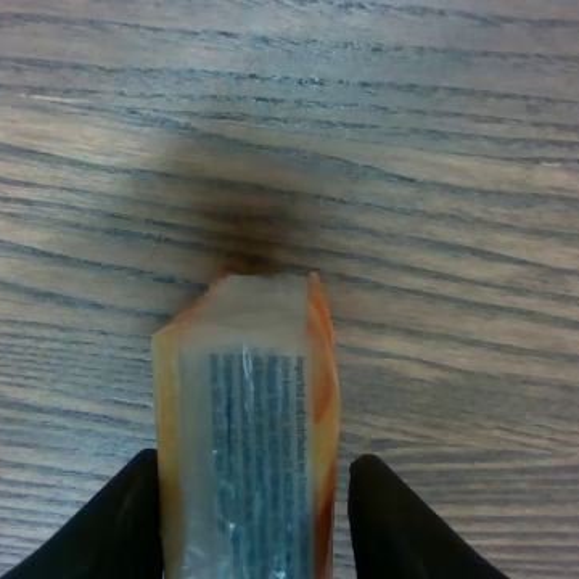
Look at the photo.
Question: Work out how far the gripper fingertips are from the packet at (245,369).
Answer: 0.033 m.

